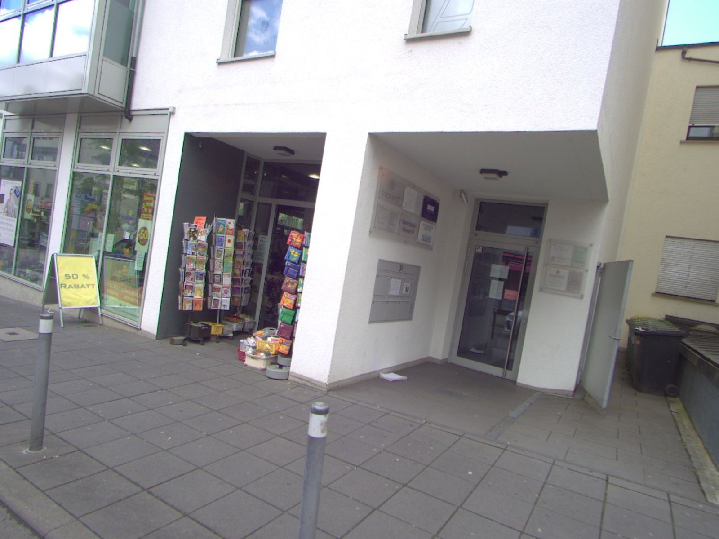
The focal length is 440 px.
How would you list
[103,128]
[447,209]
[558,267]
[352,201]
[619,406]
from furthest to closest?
[103,128] → [447,209] → [558,267] → [619,406] → [352,201]

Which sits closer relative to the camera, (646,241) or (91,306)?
(91,306)

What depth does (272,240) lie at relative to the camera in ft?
26.0

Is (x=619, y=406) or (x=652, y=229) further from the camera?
(x=652, y=229)

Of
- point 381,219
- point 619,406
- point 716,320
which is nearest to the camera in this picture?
point 381,219

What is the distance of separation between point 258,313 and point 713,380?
6.56 meters

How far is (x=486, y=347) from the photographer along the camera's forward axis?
30.8 feet

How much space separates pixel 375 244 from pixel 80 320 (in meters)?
5.72

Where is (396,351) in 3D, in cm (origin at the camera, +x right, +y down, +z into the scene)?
(54, 117, 650)

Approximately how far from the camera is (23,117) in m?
9.57

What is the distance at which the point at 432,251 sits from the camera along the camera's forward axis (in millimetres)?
7104

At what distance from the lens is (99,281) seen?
25.2ft

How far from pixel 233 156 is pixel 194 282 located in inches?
86.9

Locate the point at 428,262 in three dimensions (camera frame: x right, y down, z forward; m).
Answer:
(1.10, -0.10, 7.02)

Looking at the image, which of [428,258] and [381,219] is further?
[428,258]

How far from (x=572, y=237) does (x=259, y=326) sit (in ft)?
17.6

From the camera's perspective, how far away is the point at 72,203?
27.8ft

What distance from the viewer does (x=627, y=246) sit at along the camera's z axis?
1246cm

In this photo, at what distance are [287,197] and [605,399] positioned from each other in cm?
626

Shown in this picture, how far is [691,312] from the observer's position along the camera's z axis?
38.2 ft

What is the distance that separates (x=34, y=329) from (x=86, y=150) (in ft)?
11.0

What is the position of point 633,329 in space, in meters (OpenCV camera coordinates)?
(4.72, 0.99, 7.62)

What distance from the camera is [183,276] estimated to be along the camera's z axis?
6598 millimetres
